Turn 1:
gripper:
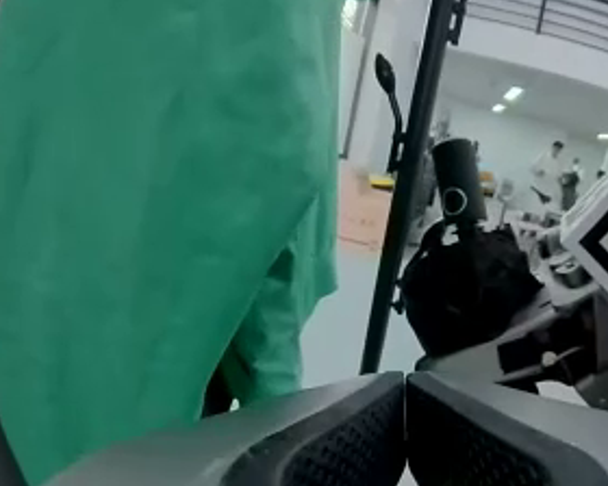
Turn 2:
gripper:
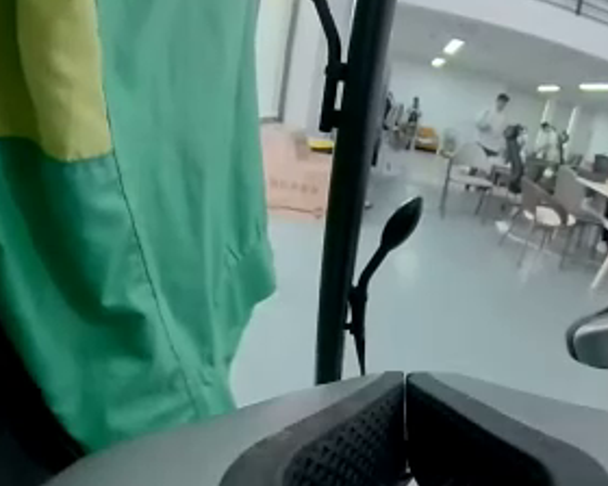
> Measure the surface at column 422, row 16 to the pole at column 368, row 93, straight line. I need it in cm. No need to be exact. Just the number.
477
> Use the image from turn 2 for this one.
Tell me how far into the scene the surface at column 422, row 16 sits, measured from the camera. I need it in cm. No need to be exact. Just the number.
360
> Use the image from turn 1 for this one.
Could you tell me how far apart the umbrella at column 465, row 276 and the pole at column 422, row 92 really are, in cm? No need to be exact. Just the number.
18
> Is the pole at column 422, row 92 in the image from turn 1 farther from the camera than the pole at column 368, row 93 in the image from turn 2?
yep
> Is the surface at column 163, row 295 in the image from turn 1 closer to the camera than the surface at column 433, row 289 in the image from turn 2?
yep
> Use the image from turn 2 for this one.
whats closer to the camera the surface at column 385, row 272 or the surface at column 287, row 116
surface at column 385, row 272
